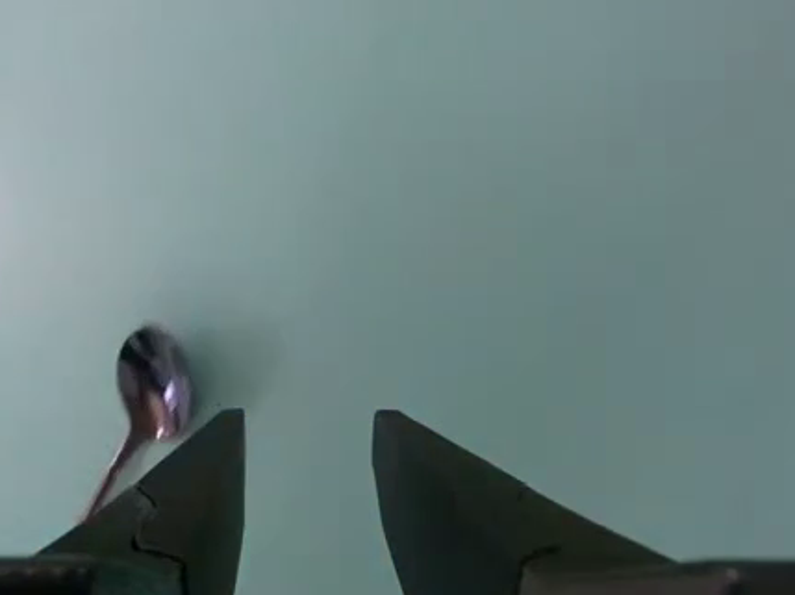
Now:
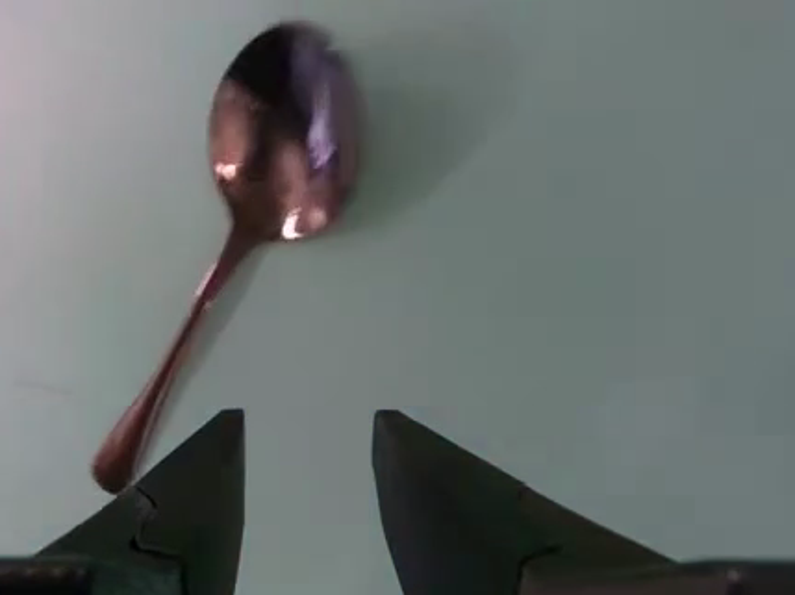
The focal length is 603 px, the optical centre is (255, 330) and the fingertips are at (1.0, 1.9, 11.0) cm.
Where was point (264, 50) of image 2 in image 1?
[136, 344]
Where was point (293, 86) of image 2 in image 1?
[152, 365]
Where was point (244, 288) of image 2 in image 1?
[137, 467]
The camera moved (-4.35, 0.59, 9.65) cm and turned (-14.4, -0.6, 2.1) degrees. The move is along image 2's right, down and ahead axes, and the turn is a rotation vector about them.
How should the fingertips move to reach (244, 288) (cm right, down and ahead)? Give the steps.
In image 1: (137, 467)
Lens distortion: small
With the camera's turn undone = (137, 467) rotated by (14.4, 0.6, -2.1) degrees = (149, 317)
Parallax in x = 149 - 244 = -95 px
Pixels from centre = 149 - 255 = -106 px
Depth = (focal length * move right - pixels from centre * move ahead) / parallax = (603 * (-4.35) - (-106) * 9.65) / (-95) = (-2623.05 - (-1022.9)) / (-95) = -1600.15 / (-95) = 16.8 cm
Right of the camera = (x - centre x) * depth / focal length = (244 - 255) * 16.8 / 603 = -0.3 cm
Down from the camera = (y - centre y) * depth / focal length = (288 - 330) * 16.8 / 603 = -1.2 cm
From the fingertips = (right, down, depth) - fingertips = (-0.3, -1.2, 16.8) - (1.0, 1.9, 11.0) = (-1.3, -3.1, 5.8) cm
Between the fingers? no
